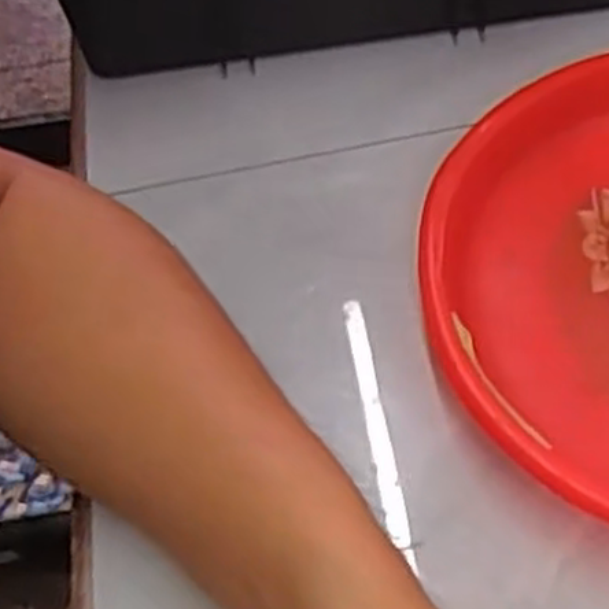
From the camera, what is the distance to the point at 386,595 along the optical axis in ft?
1.05

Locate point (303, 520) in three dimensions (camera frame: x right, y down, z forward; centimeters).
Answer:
(0.1, 6.7, 34.0)

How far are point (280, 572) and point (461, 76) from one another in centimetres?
29.5

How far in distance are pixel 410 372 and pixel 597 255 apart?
0.343ft

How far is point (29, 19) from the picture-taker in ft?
5.44

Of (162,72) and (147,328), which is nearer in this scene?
(147,328)

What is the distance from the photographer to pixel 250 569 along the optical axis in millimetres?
348

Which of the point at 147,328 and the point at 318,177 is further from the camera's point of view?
the point at 318,177

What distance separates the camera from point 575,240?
1.531ft

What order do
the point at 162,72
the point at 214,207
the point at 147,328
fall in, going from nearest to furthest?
1. the point at 147,328
2. the point at 214,207
3. the point at 162,72

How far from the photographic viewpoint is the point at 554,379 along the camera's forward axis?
430 mm

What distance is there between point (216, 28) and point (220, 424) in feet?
0.81

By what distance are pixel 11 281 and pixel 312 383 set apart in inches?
4.98

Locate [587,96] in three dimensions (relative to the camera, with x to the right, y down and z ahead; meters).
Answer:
(0.141, -0.103, 0.488)

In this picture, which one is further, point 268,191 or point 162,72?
point 162,72

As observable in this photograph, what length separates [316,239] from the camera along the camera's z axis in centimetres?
48.6

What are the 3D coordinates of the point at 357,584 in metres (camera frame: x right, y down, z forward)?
(0.017, 0.082, 0.323)

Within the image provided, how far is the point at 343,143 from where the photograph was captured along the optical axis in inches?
20.67

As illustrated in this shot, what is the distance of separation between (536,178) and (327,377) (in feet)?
0.45

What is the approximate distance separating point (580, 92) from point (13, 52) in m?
1.33

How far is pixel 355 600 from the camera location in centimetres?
32.0

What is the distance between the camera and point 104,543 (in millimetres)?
431

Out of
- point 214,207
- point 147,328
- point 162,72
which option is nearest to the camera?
point 147,328
